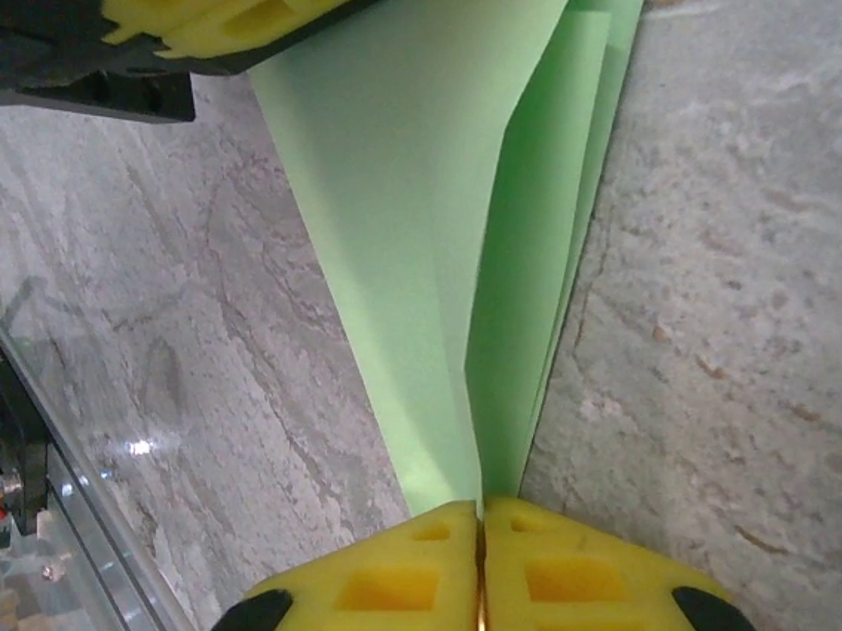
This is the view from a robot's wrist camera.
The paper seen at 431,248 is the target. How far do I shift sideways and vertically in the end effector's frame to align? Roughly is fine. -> 0.01 meters to the left, 0.04 meters up
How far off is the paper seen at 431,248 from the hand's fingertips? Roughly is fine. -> approximately 0.05 meters
